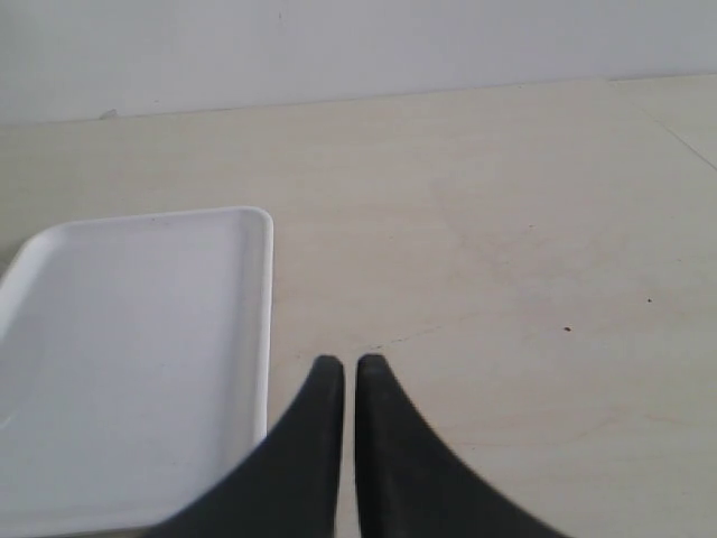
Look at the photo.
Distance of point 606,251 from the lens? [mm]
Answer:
398 millimeters
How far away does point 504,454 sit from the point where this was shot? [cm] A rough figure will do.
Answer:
28 centimeters
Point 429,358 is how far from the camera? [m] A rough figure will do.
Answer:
0.33 meters
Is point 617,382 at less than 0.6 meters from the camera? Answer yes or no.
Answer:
yes
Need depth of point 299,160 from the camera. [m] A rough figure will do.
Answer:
0.54 meters
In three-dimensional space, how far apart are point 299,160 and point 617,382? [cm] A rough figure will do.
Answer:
34 centimeters
